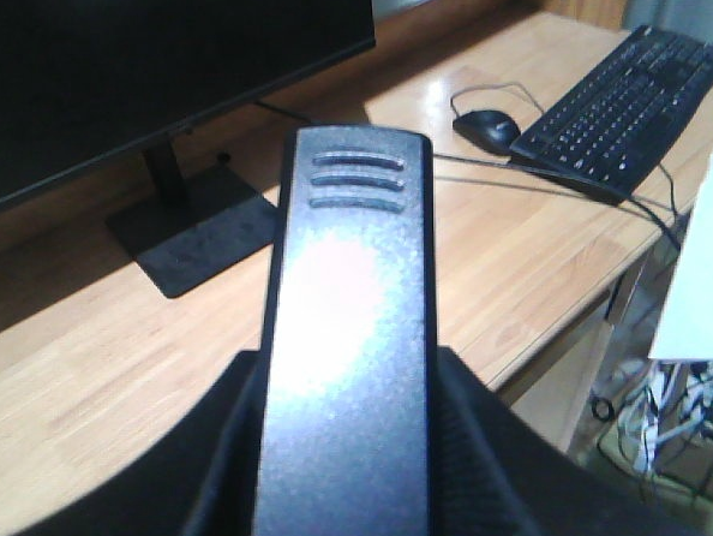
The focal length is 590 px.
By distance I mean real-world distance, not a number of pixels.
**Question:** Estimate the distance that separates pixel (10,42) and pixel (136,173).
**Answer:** 325 mm

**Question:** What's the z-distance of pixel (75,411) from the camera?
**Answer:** 553 mm

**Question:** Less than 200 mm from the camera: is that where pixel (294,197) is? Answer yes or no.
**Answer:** yes

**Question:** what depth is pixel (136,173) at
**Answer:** 780 mm

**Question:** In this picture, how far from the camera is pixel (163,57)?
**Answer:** 548 mm

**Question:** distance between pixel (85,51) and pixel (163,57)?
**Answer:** 71 mm

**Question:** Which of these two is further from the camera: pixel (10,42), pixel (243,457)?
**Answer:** pixel (10,42)

